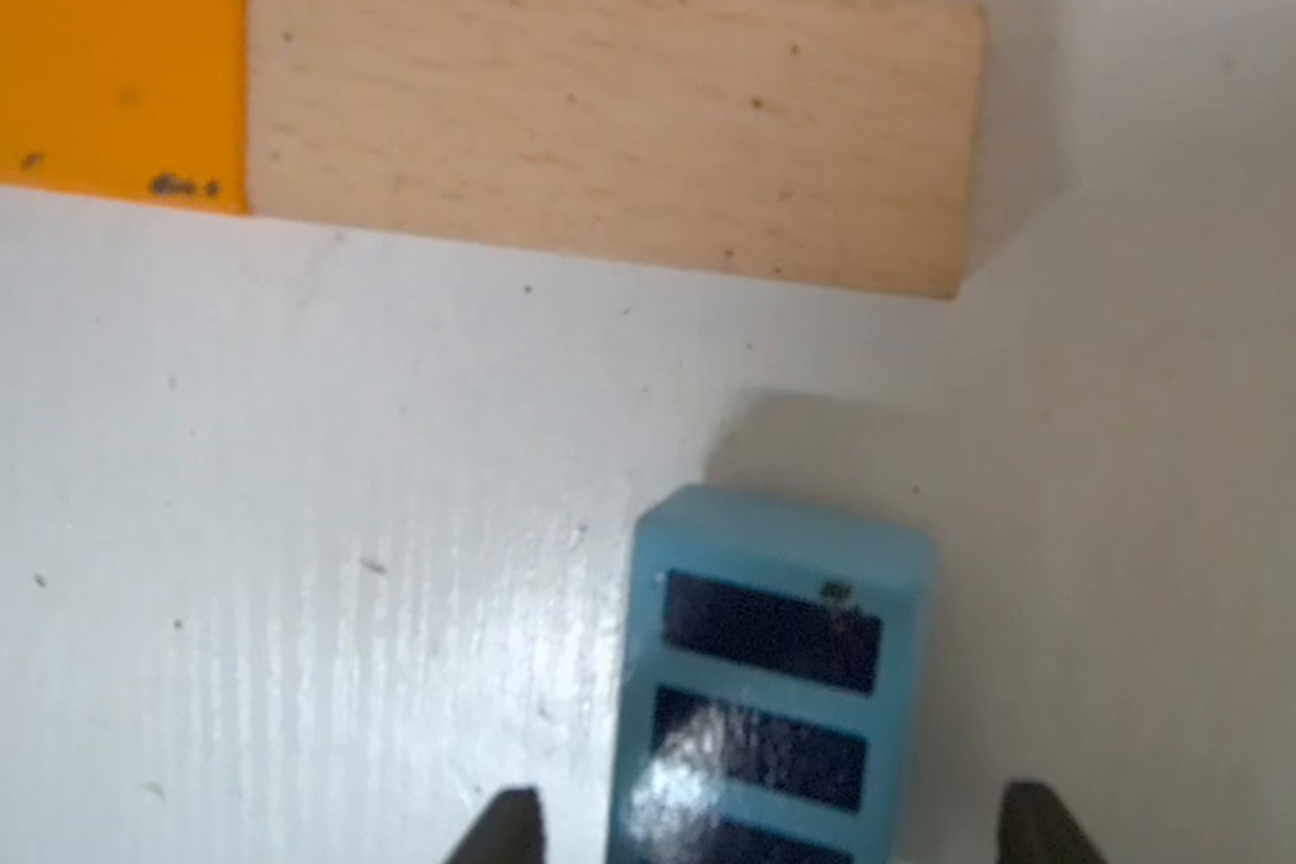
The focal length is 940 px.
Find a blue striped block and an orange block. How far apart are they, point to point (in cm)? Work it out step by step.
Blue striped block: pixel (774, 596), depth ~ 8.6 cm
Orange block: pixel (39, 43), depth ~ 10.4 cm
Offset in the image plane ~ 9.7 cm
Depth offset = 10.4 - 8.6 = 1.8 cm
Straight-line distance = sqrt(offset in the image plane**2 + depth offset**2) = sqrt(9.7**2 + 1.8**2) = 9.9 cm
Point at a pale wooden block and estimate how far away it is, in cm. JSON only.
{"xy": [737, 131], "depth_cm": 8.9}
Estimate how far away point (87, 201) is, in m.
0.12
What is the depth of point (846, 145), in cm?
8.6
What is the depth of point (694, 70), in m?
0.09
